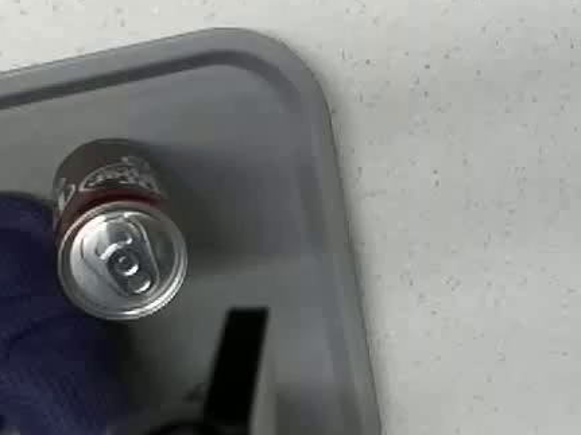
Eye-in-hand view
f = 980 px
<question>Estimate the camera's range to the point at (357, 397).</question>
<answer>Depth: 58.2 cm.</answer>
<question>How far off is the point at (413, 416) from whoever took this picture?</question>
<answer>Somewhere near 61.1 cm.</answer>
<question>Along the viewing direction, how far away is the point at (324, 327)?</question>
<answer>Approximately 57.6 cm.</answer>
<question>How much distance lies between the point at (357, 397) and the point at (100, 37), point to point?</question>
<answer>Somewhere around 25.3 cm.</answer>
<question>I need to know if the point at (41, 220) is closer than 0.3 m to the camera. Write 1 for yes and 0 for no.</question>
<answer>0</answer>
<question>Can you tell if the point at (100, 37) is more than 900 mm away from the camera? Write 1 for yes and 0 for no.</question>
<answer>0</answer>
